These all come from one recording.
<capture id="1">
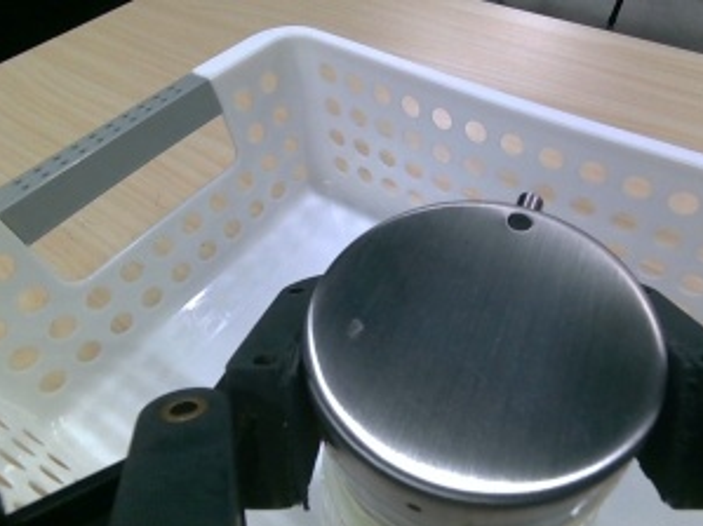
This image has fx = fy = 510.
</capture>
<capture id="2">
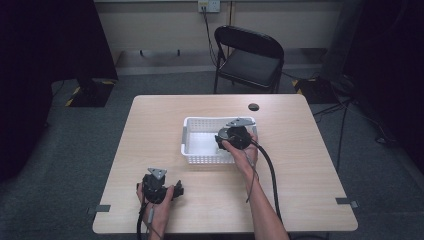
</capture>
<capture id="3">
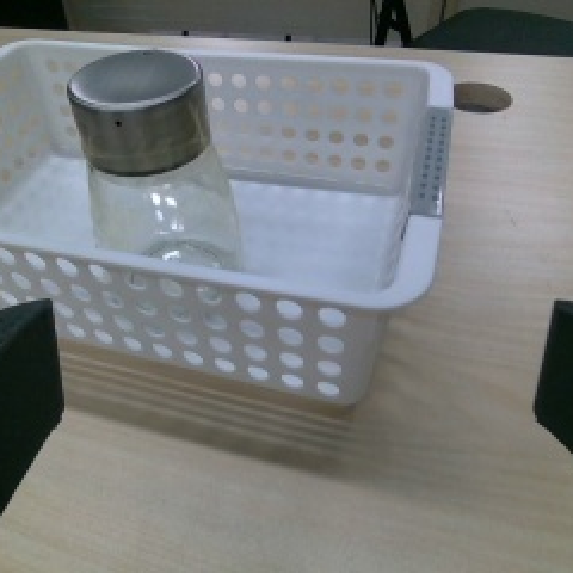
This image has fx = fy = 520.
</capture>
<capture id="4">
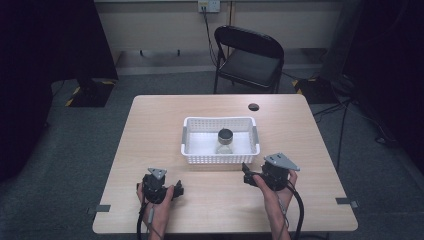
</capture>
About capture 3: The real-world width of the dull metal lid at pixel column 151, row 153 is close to 4.6 cm.
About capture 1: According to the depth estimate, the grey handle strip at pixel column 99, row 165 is 16.1 cm from the camera.
